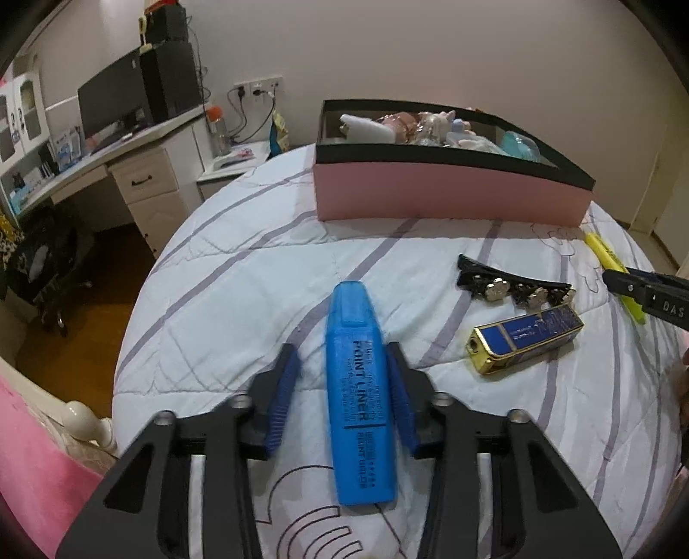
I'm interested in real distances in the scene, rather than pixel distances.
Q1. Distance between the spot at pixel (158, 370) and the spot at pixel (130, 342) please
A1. 3.5 centimeters

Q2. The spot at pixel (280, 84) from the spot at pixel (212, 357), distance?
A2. 131.9 centimeters

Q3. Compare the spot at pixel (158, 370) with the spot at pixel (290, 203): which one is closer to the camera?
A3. The spot at pixel (158, 370)

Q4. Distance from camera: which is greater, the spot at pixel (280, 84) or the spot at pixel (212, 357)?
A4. The spot at pixel (280, 84)

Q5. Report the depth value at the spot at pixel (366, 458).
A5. 7.4 centimeters

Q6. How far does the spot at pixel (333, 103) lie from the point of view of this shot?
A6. 31.0 centimeters

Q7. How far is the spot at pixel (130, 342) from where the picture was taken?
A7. 11.9 centimeters

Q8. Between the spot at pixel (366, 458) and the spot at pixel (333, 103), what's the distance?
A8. 38.9 centimeters

